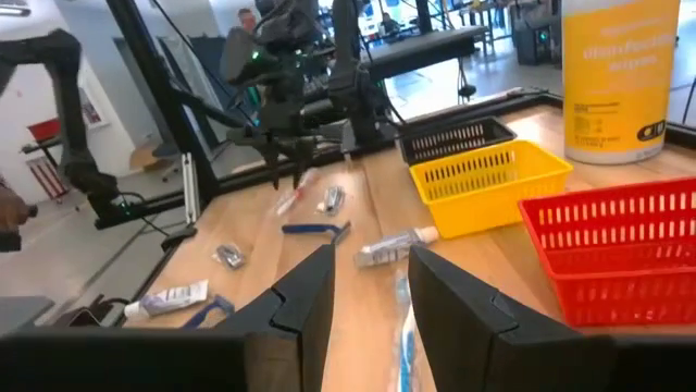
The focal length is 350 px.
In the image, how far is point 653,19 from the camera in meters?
0.364

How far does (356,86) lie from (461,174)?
303mm

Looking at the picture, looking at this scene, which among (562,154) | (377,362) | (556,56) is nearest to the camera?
(377,362)

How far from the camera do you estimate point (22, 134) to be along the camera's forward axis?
4.076 meters

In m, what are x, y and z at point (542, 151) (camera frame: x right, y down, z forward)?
(0.227, -0.055, 0.406)

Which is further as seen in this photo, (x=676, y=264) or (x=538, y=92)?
(x=538, y=92)

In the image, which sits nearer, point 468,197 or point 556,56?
point 468,197

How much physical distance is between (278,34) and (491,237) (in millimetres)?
403

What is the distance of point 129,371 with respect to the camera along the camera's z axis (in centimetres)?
3.4

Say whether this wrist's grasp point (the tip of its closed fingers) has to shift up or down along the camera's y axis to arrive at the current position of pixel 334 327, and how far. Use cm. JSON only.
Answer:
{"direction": "down", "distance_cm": 10.0}

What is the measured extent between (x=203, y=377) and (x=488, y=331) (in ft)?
0.152

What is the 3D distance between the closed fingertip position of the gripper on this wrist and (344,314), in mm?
249

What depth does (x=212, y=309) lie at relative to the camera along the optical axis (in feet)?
1.320

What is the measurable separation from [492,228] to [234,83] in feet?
1.280

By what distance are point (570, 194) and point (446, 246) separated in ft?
0.427

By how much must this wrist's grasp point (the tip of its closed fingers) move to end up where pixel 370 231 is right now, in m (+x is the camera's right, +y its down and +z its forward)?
(0.021, 0.023, 0.354)

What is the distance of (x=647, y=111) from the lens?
1.335 ft

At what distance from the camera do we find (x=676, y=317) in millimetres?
239

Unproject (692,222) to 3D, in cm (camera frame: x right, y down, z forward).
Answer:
(29.3, 1.9, 29.6)

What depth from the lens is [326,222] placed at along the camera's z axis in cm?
51.8

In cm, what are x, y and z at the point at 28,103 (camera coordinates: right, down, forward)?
(-366.6, -110.5, 403.6)

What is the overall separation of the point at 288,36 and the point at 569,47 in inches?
14.71

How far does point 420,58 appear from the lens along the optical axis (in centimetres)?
102.9

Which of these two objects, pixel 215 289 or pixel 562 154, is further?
pixel 562 154

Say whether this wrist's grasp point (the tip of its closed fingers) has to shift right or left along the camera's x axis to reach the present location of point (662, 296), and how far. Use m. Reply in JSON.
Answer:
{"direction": "right", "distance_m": 0.200}

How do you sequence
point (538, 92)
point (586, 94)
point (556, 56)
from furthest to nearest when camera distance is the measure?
point (556, 56), point (538, 92), point (586, 94)

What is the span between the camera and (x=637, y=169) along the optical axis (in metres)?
0.421
